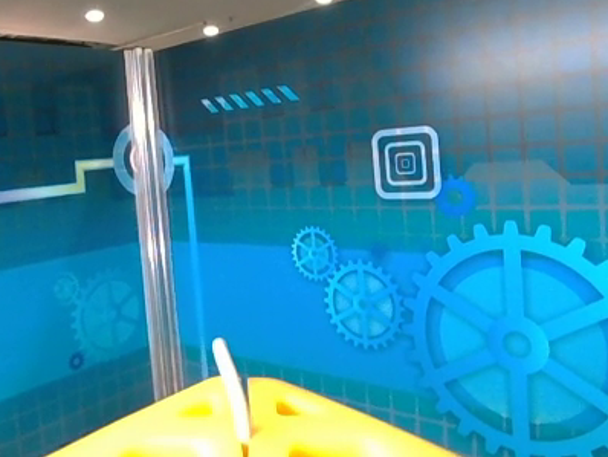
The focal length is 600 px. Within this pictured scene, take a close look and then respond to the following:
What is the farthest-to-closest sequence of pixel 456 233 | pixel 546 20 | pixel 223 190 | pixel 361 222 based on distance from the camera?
pixel 223 190 > pixel 361 222 > pixel 456 233 > pixel 546 20

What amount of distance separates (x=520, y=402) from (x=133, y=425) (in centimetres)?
74.5

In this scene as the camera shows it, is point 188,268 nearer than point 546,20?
No

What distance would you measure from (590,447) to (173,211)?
69.3cm

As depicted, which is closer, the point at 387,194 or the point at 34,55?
the point at 387,194

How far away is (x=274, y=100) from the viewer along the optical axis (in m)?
0.88

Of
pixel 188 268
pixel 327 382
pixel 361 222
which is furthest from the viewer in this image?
pixel 188 268

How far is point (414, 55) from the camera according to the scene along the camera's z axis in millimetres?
742

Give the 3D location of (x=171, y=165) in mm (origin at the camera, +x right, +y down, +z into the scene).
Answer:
(-232, -110, 1027)

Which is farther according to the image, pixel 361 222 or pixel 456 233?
pixel 361 222

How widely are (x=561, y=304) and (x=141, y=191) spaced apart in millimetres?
673

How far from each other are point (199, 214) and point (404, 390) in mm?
429

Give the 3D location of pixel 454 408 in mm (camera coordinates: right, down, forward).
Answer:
(187, 226, 794)

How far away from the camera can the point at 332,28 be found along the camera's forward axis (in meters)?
0.80

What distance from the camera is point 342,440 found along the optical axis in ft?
0.24

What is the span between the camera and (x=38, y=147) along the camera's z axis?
878mm

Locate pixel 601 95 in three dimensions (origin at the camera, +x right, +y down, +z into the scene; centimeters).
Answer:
(30.3, -13.7, 63.7)

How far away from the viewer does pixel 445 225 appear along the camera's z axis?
2.498ft

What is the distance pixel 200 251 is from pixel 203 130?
8.13 inches

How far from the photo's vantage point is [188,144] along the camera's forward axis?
39.26 inches

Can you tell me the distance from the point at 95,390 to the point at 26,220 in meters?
0.31

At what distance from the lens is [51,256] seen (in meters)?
0.90

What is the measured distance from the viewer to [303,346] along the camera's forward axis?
0.92 m
